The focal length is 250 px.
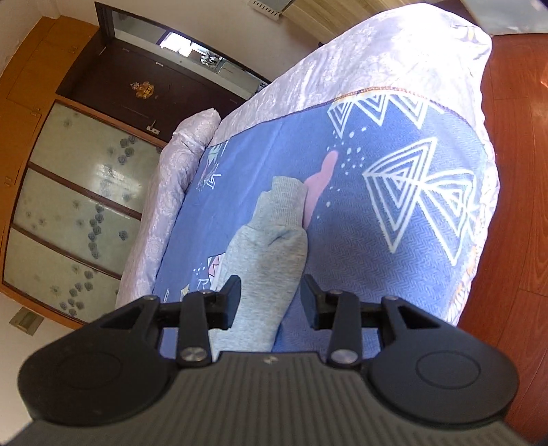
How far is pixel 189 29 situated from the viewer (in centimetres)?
158.6

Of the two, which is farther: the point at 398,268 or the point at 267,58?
the point at 267,58

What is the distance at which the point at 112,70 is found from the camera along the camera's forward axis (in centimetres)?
195.4

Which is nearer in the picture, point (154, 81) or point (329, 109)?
point (329, 109)

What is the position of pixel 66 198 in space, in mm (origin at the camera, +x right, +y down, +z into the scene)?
(-1908, -239, 1812)

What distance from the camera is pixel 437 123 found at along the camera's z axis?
157 mm

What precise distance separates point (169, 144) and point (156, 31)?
7.386ft

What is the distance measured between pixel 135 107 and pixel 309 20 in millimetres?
2109

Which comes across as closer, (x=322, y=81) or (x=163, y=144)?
(x=322, y=81)

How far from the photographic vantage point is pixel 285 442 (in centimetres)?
3.3

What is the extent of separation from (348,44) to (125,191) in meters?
2.29

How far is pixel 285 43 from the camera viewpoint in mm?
1454

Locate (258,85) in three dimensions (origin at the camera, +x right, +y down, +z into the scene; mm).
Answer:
(-173, -1699, 2832)

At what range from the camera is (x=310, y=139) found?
1.049 feet

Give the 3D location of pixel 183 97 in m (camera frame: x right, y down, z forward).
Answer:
(-0.951, -1.342, 2.387)

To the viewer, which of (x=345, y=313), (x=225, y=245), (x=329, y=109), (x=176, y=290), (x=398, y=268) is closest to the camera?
(x=345, y=313)

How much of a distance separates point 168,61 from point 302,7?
2229 millimetres

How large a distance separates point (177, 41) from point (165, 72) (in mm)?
493

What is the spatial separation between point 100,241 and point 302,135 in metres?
2.37

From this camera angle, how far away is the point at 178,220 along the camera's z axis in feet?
3.20

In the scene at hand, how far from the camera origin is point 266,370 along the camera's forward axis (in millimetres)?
53

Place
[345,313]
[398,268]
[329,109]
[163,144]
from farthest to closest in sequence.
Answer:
[163,144] > [329,109] > [398,268] > [345,313]

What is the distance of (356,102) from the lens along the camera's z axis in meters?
0.25
